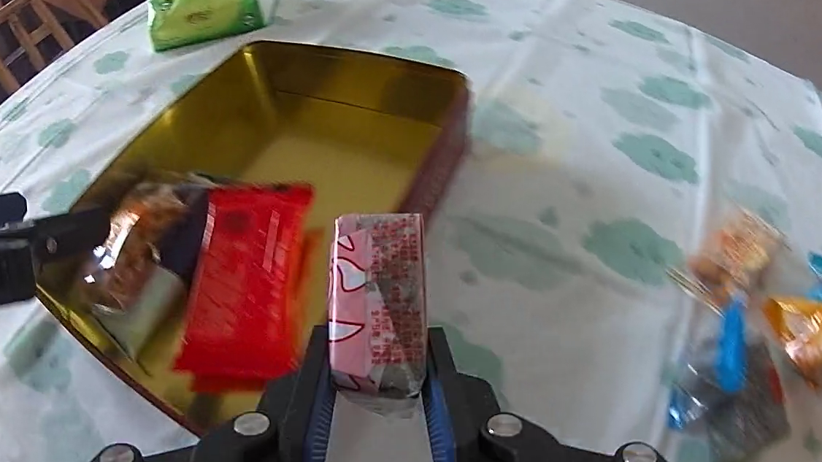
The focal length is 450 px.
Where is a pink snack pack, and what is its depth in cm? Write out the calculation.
Location: (377, 328)
Edge pixels: (328, 313), (425, 313)
Apparent span = 425 - 328 = 97 px
Real span ≈ 2.3 cm
Depth = focal length · real span / apparent span = 450 · 2.3 / 97 = 10.7 cm
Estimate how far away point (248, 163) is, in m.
0.30
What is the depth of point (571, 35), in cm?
38.1
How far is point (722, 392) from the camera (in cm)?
13.8
